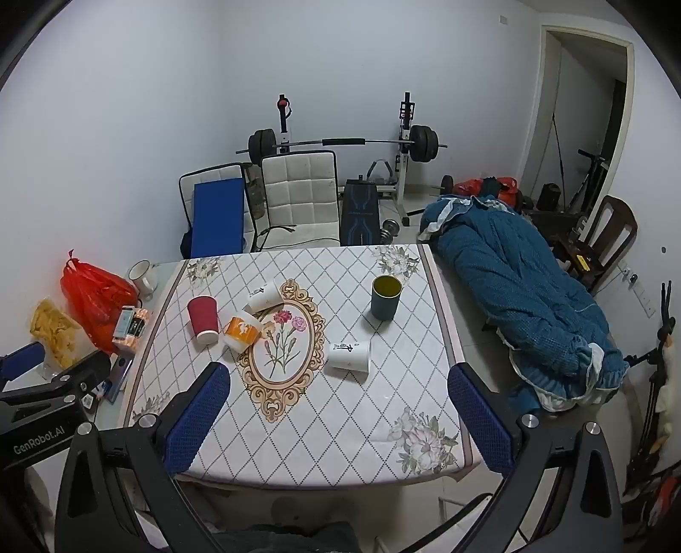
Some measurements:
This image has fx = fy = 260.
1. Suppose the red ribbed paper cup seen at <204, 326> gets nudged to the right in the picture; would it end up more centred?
yes
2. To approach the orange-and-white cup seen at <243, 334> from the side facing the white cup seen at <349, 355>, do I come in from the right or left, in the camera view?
right
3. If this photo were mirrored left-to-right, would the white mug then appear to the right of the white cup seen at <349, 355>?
yes
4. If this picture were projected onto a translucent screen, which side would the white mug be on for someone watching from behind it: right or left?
right
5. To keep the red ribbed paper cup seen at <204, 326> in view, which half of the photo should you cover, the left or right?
right
